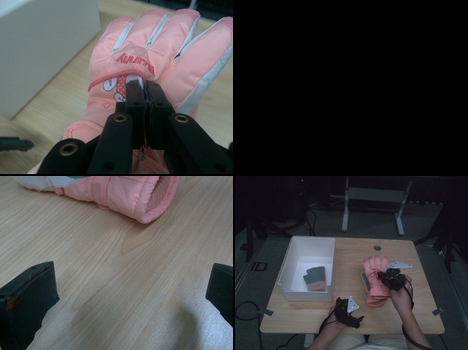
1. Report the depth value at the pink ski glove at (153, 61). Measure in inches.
Roughly 5.2 in
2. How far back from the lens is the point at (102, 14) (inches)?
Roughly 17.5 in
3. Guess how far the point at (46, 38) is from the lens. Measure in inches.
Roughly 10.6 in
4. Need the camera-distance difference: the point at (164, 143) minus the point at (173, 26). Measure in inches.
Roughly -2.7 in
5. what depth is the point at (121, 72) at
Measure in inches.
Roughly 5.1 in
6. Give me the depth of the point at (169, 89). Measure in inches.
Roughly 4.7 in
